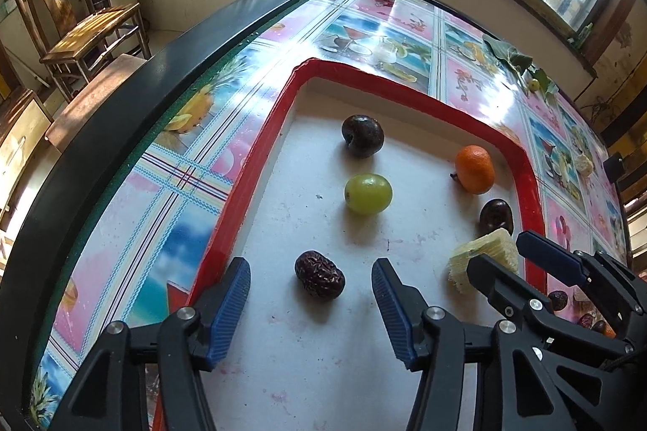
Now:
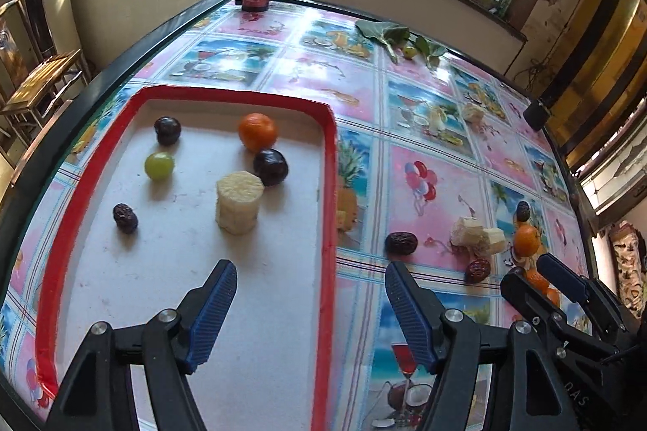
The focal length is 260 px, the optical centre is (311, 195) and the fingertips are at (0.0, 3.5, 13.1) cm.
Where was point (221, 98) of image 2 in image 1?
[410, 103]
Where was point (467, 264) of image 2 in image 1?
[578, 317]
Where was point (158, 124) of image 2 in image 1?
[354, 126]
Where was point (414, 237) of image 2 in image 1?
[566, 296]
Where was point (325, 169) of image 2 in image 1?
[523, 223]
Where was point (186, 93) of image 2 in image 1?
[367, 83]
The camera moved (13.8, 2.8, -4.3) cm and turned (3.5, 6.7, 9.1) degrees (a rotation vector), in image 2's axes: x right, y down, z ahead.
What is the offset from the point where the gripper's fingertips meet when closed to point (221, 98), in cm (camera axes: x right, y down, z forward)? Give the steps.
Same point in image 1: (410, 103)
Lens distortion: too large to triangulate
Depth by eye ~ 22.5 cm
Right of the camera ~ -8.5 cm
Down from the camera ~ -9.2 cm
From the fingertips = (right, down, depth) - fingertips = (-8.5, -9.2, 22.5) - (0.0, 3.5, 13.1) = (-8.5, -12.7, 9.4) cm
Between the fingers? no
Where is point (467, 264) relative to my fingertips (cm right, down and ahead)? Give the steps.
Same point in image 1: (578, 317)
Lens distortion: too large to triangulate
Depth by eye ~ 20.4 cm
Right of the camera ~ 14.5 cm
Down from the camera ~ 6.4 cm
From the fingertips = (right, down, depth) - fingertips = (14.5, 6.4, 20.4) - (0.0, 3.5, 13.1) = (14.5, 2.9, 7.3) cm
Between the fingers? no
